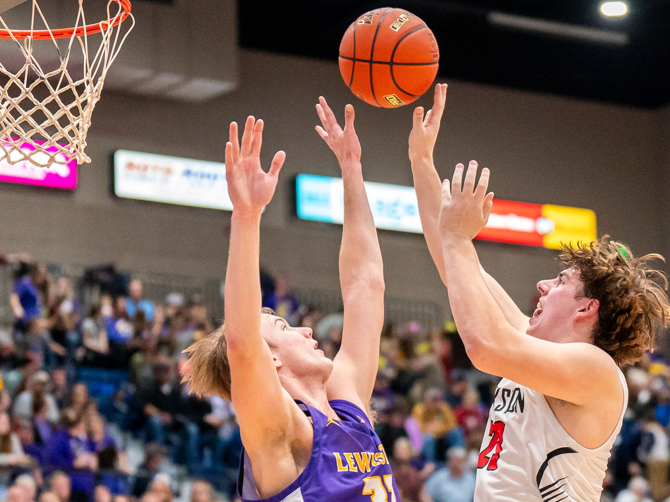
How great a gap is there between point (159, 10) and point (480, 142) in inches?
264

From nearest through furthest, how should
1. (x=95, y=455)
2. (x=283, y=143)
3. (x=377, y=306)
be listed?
(x=377, y=306) < (x=95, y=455) < (x=283, y=143)

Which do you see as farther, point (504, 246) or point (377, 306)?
point (504, 246)

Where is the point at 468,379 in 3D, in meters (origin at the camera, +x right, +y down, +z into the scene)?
(1.88, 1.82, 14.07)

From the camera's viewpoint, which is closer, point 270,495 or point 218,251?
point 270,495

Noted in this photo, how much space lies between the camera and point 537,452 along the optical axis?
134 inches

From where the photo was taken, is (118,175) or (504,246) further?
(504,246)

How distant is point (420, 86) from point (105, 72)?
1.41 meters

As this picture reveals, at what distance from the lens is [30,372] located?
989 cm

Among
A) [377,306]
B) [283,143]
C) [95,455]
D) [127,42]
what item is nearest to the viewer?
[377,306]

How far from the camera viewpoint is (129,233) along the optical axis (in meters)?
14.9

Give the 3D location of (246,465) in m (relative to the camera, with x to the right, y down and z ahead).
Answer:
(-0.30, 0.72, 3.35)

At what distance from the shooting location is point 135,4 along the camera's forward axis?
45.4 feet

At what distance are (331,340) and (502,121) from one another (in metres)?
7.62

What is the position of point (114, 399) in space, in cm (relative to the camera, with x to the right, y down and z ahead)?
(-239, 162, 1078)

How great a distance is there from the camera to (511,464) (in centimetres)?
344

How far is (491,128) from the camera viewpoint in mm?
18317

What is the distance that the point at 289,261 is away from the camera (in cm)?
1602

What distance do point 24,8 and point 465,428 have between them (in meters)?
7.60

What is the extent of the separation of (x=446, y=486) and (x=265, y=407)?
25.0 feet

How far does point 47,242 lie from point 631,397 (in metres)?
8.47

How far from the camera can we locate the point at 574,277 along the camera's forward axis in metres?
3.53

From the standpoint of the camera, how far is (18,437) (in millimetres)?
9075
